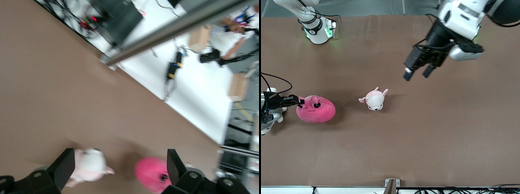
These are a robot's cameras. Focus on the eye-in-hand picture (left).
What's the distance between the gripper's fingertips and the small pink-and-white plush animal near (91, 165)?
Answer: The gap from the gripper tips to the small pink-and-white plush animal near (91, 165) is around 41.5 cm.
